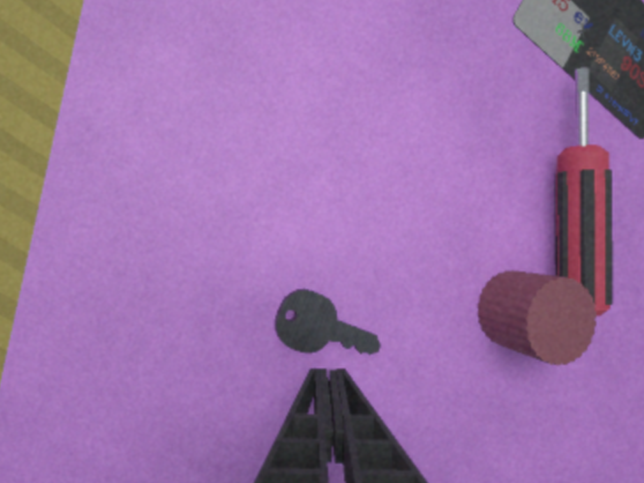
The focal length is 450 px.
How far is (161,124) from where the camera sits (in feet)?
0.47

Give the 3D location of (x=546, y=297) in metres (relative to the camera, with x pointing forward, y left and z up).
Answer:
(0.162, -0.078, -0.019)

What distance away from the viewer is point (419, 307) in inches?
6.95

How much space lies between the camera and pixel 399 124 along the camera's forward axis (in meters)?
0.17

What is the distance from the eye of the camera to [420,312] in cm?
17.7

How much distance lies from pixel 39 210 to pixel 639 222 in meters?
0.24

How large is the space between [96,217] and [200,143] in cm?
4.0

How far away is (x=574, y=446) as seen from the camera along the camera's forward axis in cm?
20.3

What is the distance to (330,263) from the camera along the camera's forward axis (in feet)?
0.54

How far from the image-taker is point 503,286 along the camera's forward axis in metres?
0.18

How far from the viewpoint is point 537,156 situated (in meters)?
0.19

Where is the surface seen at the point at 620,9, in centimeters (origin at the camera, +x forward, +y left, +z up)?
(20.2, -13.2, 10.4)
